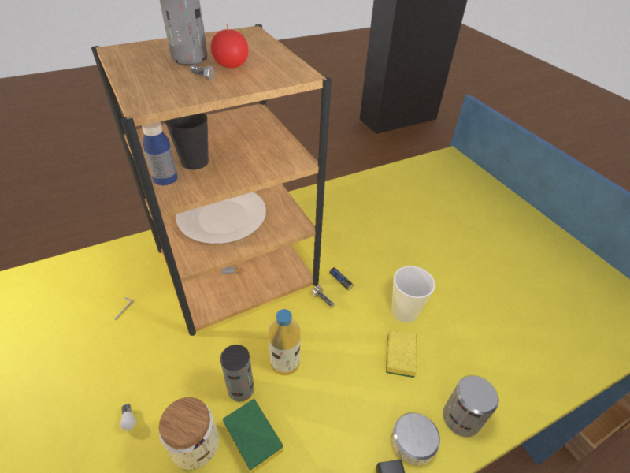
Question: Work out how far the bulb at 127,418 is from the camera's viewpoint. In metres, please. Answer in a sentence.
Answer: From the viewpoint of this photo, the bulb at 127,418 is 0.770 m away.

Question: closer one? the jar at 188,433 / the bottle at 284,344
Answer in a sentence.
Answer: Weighing the jar at 188,433 against the bottle at 284,344 for camera distance, the nearer is the jar.

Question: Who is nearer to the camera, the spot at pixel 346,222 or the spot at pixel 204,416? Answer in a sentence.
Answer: In the depth comparison of the spot at pixel 346,222 and the spot at pixel 204,416, the closer one is the spot at pixel 204,416.

